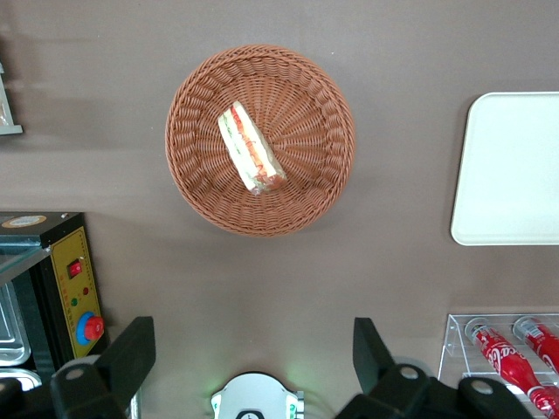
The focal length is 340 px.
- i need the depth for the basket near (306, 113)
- 54.9 cm.
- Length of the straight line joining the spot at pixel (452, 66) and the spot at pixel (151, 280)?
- The distance is about 65.0 cm.
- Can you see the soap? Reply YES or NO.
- NO
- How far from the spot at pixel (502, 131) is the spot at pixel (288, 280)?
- Approximately 45.3 cm.
